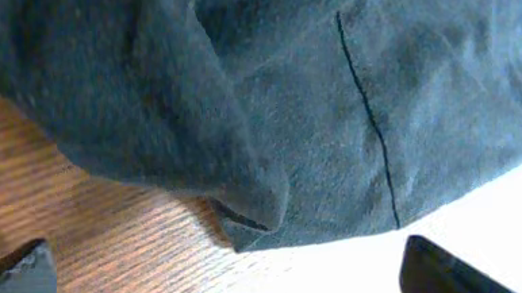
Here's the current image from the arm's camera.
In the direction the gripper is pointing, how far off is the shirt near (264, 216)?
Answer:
Approximately 1.2 centimetres.
